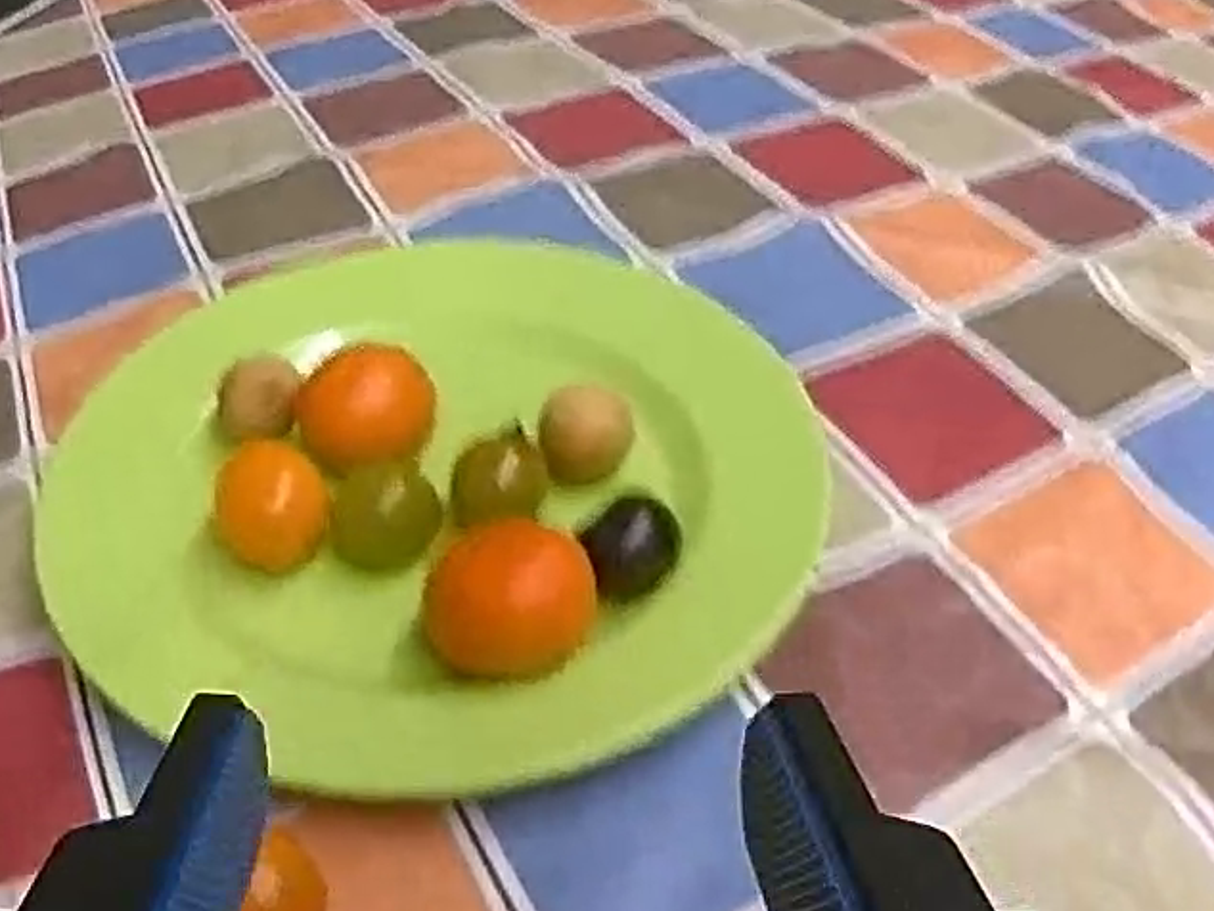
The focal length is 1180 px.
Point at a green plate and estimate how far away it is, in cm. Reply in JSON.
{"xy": [161, 617], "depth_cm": 29.0}
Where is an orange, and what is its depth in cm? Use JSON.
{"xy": [502, 590], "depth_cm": 26.4}
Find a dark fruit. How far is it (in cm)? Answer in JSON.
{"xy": [630, 548], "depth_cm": 28.6}
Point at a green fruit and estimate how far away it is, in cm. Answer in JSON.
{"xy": [385, 513], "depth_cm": 30.1}
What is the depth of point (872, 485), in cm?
33.5
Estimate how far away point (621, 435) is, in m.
0.33
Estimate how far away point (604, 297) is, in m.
0.39
